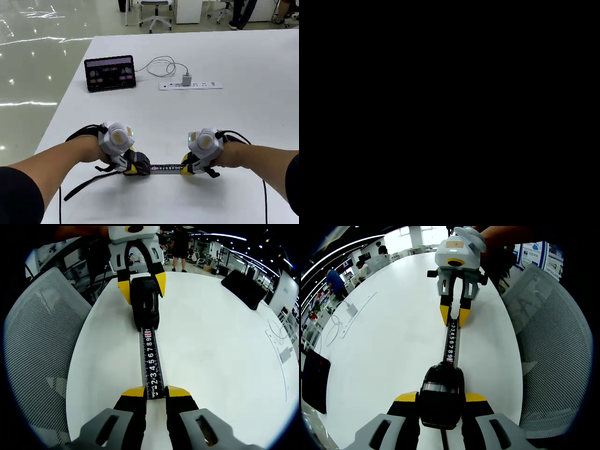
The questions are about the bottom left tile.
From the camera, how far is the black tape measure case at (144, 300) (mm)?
144 mm
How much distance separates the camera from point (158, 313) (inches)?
6.4 in
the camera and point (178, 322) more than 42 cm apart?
no
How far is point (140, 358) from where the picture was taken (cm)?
15.2 cm
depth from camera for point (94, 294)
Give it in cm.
101.2 cm
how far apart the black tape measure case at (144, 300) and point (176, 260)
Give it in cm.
355.1 cm
